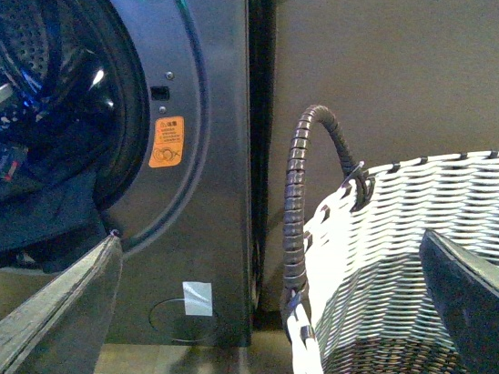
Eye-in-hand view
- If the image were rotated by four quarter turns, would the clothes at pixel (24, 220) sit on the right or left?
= left
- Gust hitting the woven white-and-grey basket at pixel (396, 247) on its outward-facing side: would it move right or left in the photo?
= left
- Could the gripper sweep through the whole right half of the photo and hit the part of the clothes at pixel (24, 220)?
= no
